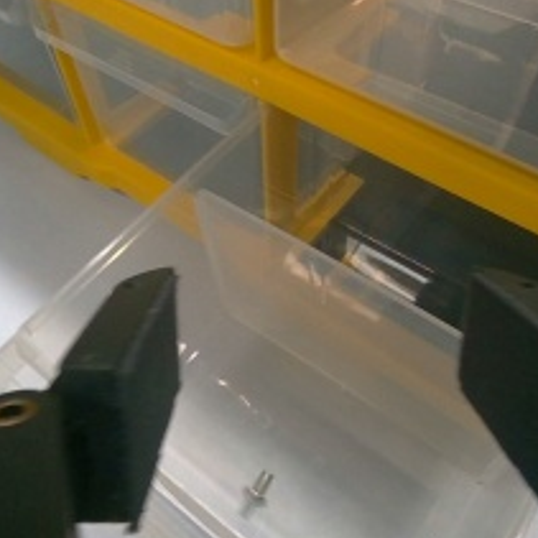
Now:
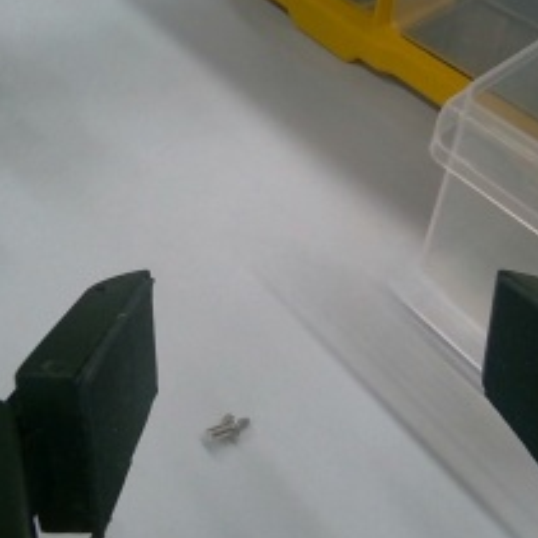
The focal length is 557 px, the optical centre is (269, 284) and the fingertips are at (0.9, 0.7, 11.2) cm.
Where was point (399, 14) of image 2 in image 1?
[109, 129]
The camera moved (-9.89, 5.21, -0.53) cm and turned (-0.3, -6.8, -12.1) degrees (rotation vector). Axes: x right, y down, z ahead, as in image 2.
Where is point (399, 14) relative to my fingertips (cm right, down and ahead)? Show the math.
In image 1: (109, 129)
Lens distortion: small
Corrected for the turn = (109, 129) rotated by (0.3, 6.8, 12.1) degrees = (213, 107)
Shift in x = 213 - 399 = -186 px
Pixels from centre = 213 - 269 = -56 px
Depth = (focal length * move right - pixels from centre * move ahead) / shift = (557 * (-9.89) - (-56) * (-0.53)) / (-186) = (-5508.73 - 29.68) / (-186) = -5538.41 / (-186) = 29.8 cm
Right of the camera: about 7.0 cm
Down from the camera: about -14.6 cm
Offset = (right, down, depth) - fingertips = (7.0, -14.6, 29.8) - (0.9, 0.7, 11.2) = (6.1, -15.3, 18.6) cm
Would the fingertips close on that exact spot? no
